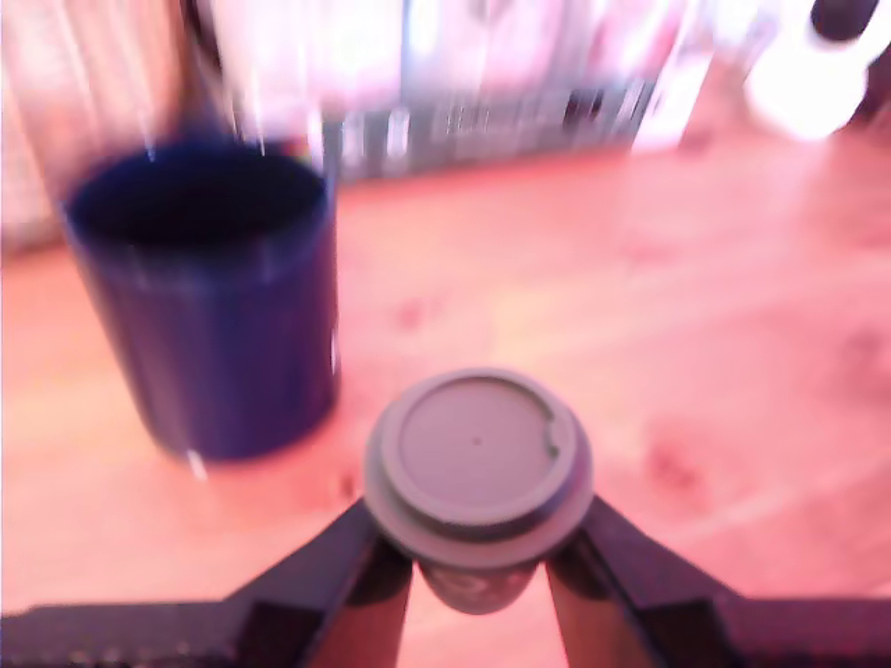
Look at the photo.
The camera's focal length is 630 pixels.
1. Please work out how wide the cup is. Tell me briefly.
Maybe 7.3 cm.
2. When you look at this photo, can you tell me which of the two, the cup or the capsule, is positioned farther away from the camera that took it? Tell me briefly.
The more distant is the cup.
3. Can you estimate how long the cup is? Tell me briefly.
It's 11.6 cm long.
